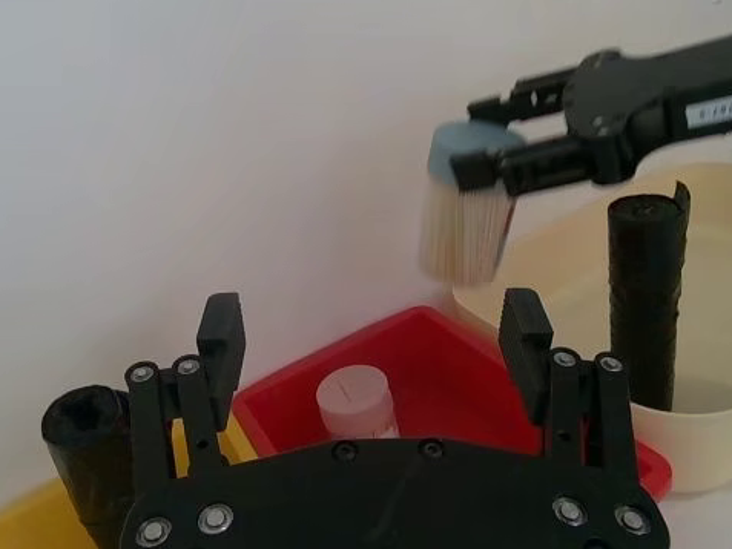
**Question:** Say how far point column 352, row 218 is from point column 224, row 85. I need it in m.
**Answer:** 0.139 m.

**Question:** What is the distance between the camera and point column 620, row 401? I need it in m.
**Answer:** 0.144 m.

**Question:** depth from camera for point column 37, row 419
I need it in m.
**Answer:** 0.371 m.

**Question:** What depth would a depth sensor at the camera report for point column 224, row 85? I need it in m.
**Answer:** 0.383 m.

